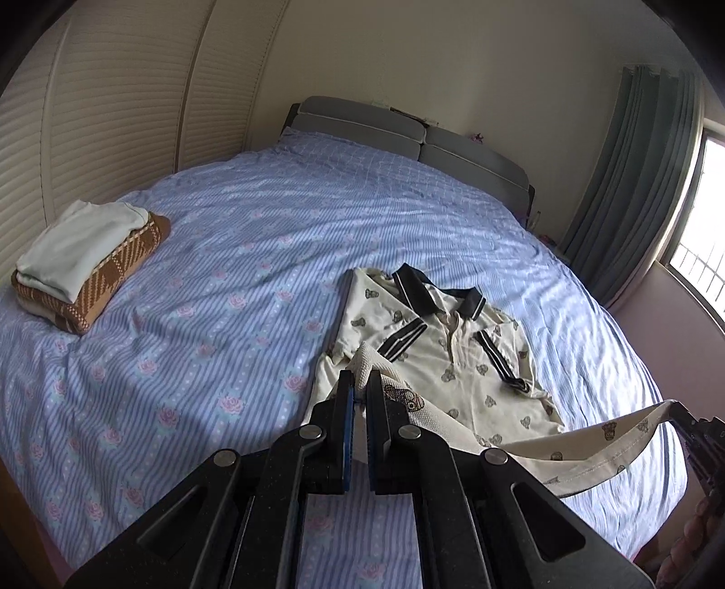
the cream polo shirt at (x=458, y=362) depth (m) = 0.357
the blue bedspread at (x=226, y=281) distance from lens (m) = 0.353
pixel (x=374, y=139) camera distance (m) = 1.586
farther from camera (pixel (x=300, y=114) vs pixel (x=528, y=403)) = pixel (x=300, y=114)
